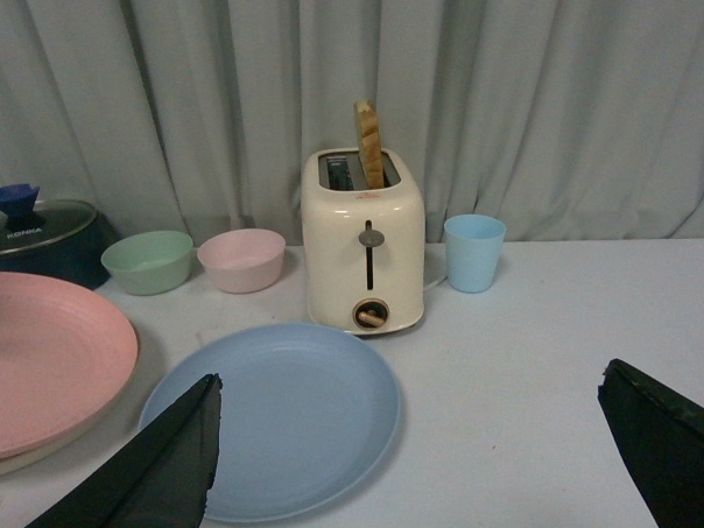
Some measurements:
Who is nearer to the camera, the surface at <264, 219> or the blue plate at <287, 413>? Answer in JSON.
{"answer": "blue plate at <287, 413>"}
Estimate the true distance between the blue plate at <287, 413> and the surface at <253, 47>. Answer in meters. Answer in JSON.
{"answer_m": 0.41}
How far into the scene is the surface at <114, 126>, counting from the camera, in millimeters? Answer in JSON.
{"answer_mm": 603}
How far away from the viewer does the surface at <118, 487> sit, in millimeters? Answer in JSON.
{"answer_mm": 67}
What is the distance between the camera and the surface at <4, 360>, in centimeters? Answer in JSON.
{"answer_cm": 49}
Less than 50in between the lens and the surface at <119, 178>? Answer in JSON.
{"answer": true}
